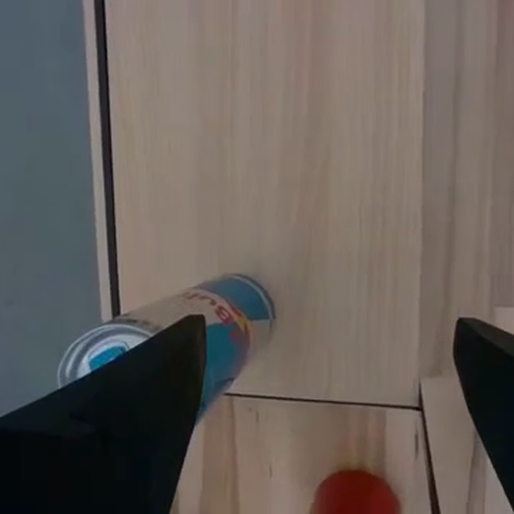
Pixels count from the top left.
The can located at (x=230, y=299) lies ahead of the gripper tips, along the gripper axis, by 113 mm.
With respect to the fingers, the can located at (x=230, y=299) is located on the left.
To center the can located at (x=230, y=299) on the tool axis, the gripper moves 46 mm left and 41 mm down.
